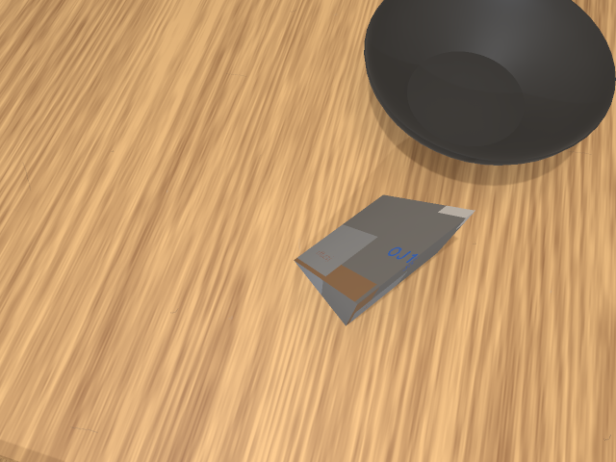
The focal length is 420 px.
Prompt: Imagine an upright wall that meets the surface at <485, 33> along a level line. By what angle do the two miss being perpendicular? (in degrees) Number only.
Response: 39

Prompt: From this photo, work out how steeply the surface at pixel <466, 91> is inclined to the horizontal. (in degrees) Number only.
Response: 0

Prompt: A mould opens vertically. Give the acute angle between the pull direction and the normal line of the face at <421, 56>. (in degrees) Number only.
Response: 35

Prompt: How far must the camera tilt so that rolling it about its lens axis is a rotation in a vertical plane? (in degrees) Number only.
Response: 69

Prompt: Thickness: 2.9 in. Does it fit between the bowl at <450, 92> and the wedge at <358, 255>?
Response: No

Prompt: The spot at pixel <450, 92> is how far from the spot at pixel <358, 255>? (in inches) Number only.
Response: 7.0

